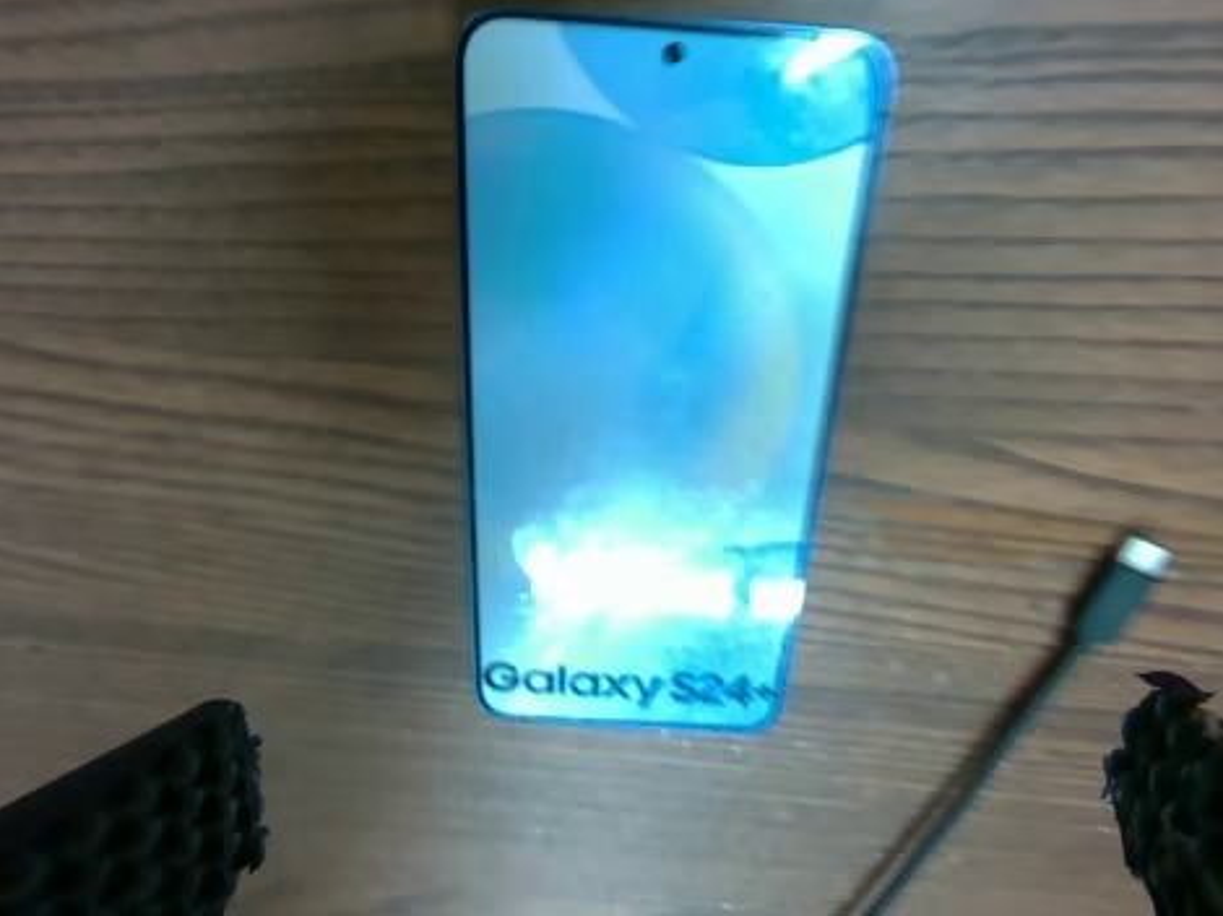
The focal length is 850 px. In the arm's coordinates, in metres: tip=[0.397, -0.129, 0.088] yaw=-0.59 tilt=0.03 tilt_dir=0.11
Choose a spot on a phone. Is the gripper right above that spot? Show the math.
Phone: at (670, 139)
Going straight down, the gripper lands at: (648, 431)
Error right in the image ≈ 0.003 m
Error up in the image ≈ 0.058 m
Image right, in the arm's axes = (cos(yaw), sin(yaw)) = (cos(-0.59), sin(-0.59)) = (0.831, -0.556)
Image up, in the arm's axes = (-sin(yaw), cos(yaw)) = (0.556, 0.831)
Move = error right × image right + error up × image up = 0.003 × (0.831, -0.556) + 0.058 × (0.556, 0.831) = (0.035, 0.047) m
New position = tip + move = (0.397, -0.129) + (0.035, 0.047) = (0.432, -0.082) m
Length of the move = √(0.035² + 0.047²) = 0.059 m
Lined up (within 0.02 m)? 0.059 ≥ 0.02, so no
